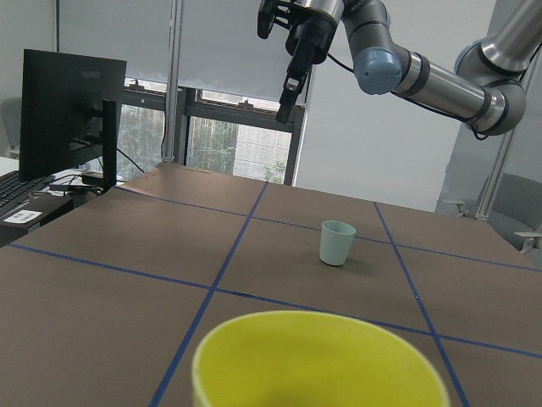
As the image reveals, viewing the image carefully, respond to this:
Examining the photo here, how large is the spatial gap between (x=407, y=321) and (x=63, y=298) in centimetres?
58.4

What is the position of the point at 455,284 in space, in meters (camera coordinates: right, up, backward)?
(0.420, -0.181, -0.896)

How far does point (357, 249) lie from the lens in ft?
3.257

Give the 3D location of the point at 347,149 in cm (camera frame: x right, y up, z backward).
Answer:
(47.6, 34.5, -244.4)

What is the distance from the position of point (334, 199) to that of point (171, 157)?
0.629 meters

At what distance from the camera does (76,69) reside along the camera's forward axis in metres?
1.056

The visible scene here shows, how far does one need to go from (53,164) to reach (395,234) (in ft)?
3.160

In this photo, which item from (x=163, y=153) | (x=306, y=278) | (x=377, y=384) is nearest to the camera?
(x=377, y=384)

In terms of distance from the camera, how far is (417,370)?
0.429ft

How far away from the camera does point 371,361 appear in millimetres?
141

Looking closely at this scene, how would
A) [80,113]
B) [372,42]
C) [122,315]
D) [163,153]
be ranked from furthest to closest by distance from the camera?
[163,153] > [80,113] > [372,42] > [122,315]

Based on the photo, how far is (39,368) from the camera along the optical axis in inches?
18.71

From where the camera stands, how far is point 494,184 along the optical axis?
1.414 meters

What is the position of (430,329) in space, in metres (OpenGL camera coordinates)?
(0.286, -0.222, -0.704)

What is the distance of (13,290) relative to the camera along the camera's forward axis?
1.994 feet

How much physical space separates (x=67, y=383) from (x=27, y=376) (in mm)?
47

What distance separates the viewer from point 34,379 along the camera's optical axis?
1.507ft

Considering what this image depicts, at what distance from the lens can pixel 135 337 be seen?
556mm

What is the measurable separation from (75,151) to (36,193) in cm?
16.0

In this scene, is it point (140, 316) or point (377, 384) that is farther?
point (140, 316)

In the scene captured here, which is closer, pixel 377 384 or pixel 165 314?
pixel 377 384
